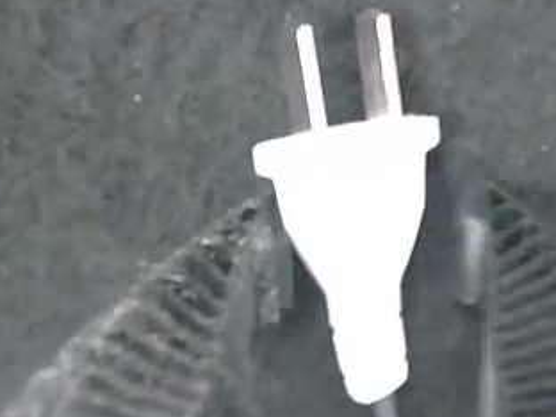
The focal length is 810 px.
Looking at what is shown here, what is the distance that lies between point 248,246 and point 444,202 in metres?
0.030

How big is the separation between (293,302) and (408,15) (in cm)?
4.5

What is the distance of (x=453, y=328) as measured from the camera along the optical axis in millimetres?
124

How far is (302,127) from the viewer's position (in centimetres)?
11.5

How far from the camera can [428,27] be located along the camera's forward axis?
11.1 cm

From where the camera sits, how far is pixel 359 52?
0.113 meters

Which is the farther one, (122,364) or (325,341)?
(325,341)

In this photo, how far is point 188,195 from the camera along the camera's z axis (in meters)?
0.120

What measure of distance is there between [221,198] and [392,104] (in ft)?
0.093

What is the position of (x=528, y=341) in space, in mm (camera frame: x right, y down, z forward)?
(29, 15, 93)

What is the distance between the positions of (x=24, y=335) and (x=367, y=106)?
61 millimetres

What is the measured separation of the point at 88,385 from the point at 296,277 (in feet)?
0.120

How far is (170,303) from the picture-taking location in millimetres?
103

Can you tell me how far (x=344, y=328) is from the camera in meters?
0.113

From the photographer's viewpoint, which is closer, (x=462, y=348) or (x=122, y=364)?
(x=122, y=364)

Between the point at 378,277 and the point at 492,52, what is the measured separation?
3.6 centimetres

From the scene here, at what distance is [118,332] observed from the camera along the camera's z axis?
99 millimetres

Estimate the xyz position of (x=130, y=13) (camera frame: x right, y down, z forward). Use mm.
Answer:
(-20, -27, 113)

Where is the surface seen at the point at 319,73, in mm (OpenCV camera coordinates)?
(6, -19, 113)

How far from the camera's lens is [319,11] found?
0.365 feet

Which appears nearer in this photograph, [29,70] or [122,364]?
[122,364]
